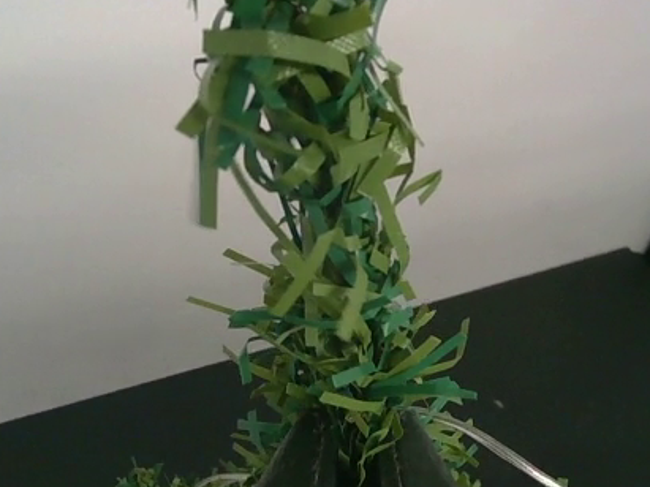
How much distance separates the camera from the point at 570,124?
0.60 metres

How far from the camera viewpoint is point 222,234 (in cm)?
51.7

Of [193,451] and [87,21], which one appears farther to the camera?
[193,451]

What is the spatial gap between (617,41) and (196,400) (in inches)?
20.04

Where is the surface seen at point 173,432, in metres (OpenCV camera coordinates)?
(-0.133, 0.166, 0.559)

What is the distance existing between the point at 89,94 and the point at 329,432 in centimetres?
36.6

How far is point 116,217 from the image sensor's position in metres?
0.47

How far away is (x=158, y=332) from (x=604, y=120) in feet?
1.58

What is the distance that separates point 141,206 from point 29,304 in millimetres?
118

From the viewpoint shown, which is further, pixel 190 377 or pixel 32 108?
pixel 190 377

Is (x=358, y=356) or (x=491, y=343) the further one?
(x=491, y=343)

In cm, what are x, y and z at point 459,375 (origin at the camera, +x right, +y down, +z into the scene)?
(13.6, 13.3, 62.7)

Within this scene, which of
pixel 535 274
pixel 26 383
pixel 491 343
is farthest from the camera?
pixel 535 274

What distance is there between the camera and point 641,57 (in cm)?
57.6

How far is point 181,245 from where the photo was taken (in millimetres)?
508

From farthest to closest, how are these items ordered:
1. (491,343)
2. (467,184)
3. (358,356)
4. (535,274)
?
(535,274), (491,343), (467,184), (358,356)

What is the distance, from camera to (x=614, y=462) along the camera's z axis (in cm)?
56.3

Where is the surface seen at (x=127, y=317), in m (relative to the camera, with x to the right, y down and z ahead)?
(-0.166, 0.062, 0.535)

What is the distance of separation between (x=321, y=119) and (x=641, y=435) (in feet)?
2.04

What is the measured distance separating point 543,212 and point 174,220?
0.40 metres

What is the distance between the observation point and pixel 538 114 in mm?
570

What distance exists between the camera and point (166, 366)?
1.952ft

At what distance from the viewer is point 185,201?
0.48 m
